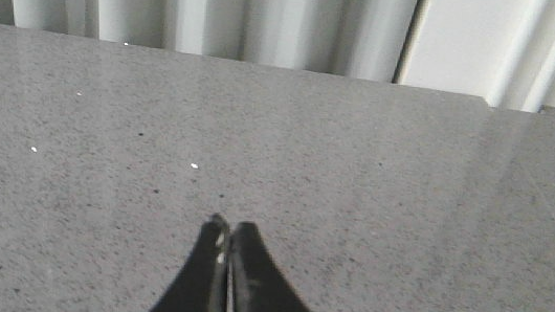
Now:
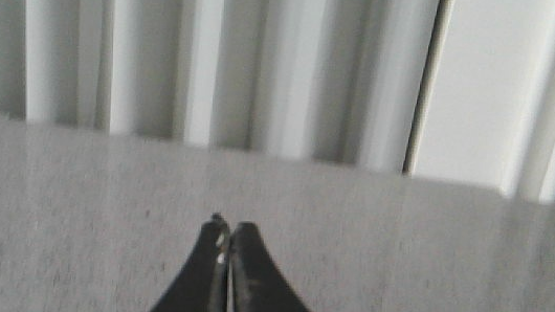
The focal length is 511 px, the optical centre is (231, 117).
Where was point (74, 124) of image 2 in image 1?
[65, 33]
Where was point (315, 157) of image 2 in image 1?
[307, 68]
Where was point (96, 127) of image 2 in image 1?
[87, 37]
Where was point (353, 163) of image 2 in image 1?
[344, 75]
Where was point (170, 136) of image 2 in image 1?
[161, 47]
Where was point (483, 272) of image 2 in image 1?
[454, 191]
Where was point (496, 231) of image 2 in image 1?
[474, 147]
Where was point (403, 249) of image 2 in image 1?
[382, 168]
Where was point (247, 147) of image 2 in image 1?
[240, 57]
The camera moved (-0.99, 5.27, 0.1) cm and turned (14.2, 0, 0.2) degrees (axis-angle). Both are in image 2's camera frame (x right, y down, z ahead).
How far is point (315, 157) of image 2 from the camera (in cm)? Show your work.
Same point in image 1: (307, 68)
Lens distortion: small
With the camera's turn undone = (307, 68) rotated by (-14.2, 0, -0.2) degrees = (308, 195)
Disparity in y = 195 - 157 = 38 px
Pixels from centre = 195 - 117 = 78 px
Depth = (focal length × move down - pixels from centre × move ahead) / disparity = (511 × 5.27 - 78 × 0.1) / 38 = (2692.97 - 7.8) / 38 = 2685.17 / 38 = 70.7 cm
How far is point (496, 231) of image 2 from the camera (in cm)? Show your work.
Same point in image 1: (474, 147)
Lens distortion: small
With the camera's turn undone = (474, 147) rotated by (-14.2, 0, -0.2) degrees = (486, 278)
Disparity in y = 278 - 231 = 47 px
Pixels from centre = 278 - 117 = 161 px
Depth = (focal length × move down - pixels from centre × move ahead) / disparity = (511 × 5.27 - 161 × 0.1) / 47 = (2692.97 - 16.1) / 47 = 2676.87 / 47 = 57.0 cm
